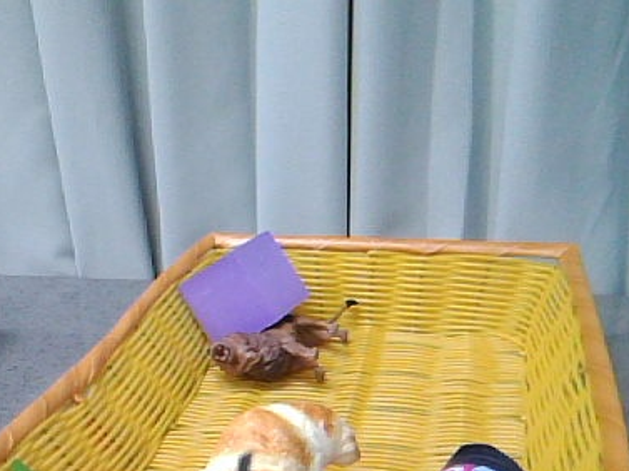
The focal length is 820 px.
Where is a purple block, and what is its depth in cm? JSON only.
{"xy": [251, 286], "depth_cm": 57.4}
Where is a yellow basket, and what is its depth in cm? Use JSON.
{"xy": [478, 344], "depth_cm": 59.3}
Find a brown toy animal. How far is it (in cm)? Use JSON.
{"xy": [284, 349], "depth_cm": 55.0}
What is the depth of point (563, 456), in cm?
41.2
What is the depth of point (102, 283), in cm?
82.3
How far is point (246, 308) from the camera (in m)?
0.571
